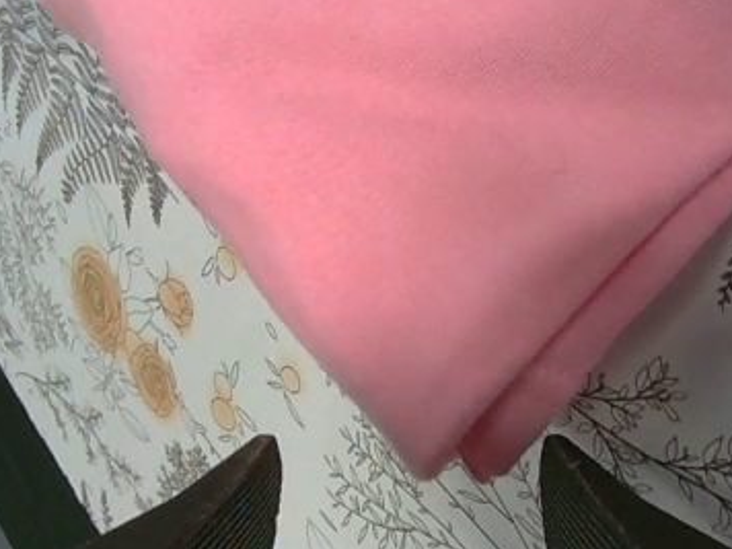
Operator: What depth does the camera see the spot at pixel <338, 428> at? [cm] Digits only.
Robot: 21.6
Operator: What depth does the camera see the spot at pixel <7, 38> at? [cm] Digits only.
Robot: 31.1
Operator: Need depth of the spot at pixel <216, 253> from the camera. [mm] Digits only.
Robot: 240
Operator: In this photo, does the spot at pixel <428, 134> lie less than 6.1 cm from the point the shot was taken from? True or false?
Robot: false
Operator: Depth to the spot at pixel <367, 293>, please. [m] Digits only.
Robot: 0.135
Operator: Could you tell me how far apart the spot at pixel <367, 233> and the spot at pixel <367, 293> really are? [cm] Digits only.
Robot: 1.0
